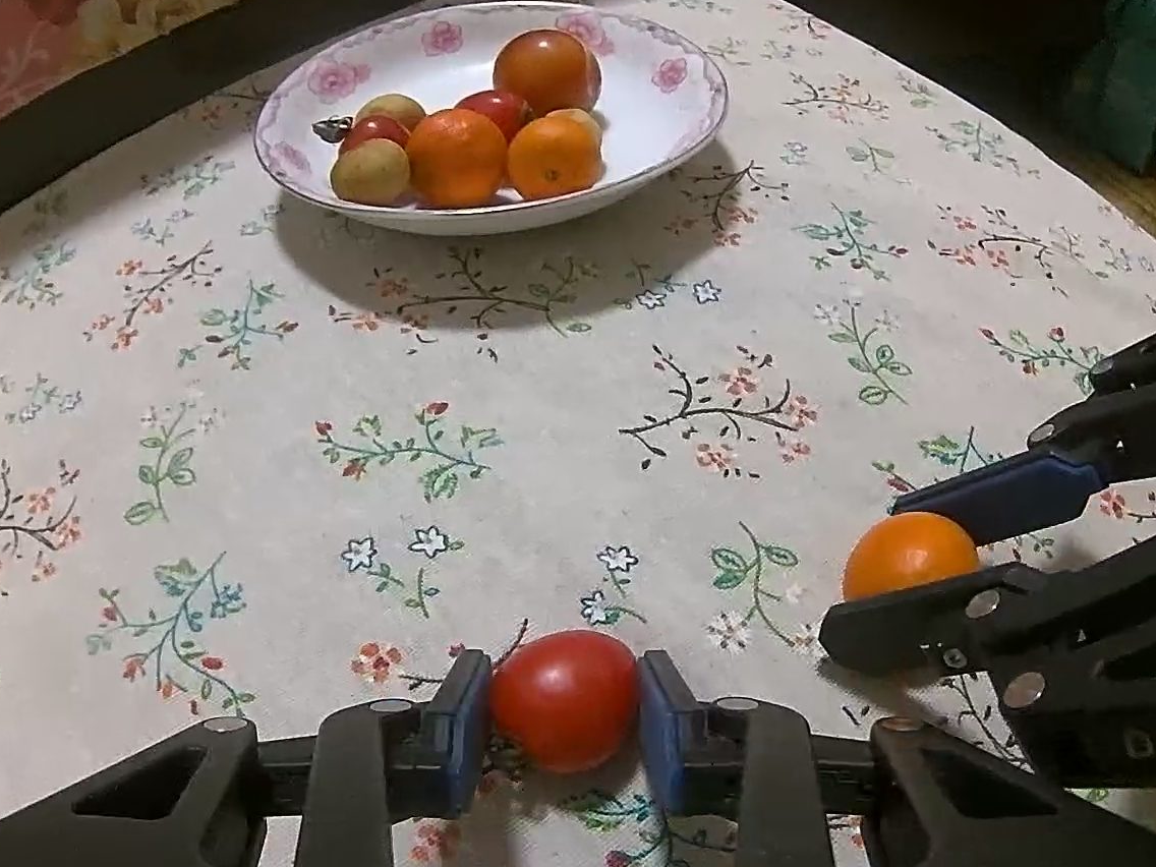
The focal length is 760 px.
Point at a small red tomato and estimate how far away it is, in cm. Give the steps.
Pixel: (564, 700)
Edge pixels: (565, 631), (565, 774)
Size in pixels = 774 - 631 = 143 px
Actual size ≈ 2.9 cm
Depth = focal length * actual size / size in pixels = 760 * 2.9 / 143 = 15.4 cm
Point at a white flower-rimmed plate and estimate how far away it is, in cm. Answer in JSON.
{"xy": [674, 76], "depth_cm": 28.2}
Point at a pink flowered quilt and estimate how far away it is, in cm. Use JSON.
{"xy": [12, 13], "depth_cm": 22.2}
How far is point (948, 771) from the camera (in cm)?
8.1
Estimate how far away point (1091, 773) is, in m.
0.085
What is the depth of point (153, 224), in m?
0.273
